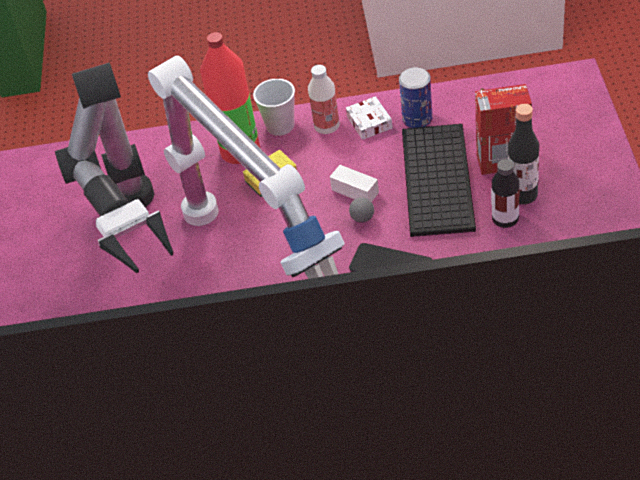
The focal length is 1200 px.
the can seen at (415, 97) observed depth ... 2.50 meters
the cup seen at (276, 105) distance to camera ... 2.53 meters
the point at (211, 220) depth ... 2.45 meters
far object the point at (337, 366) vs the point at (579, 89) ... the point at (579, 89)
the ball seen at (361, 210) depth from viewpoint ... 2.37 meters
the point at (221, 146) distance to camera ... 2.54 meters
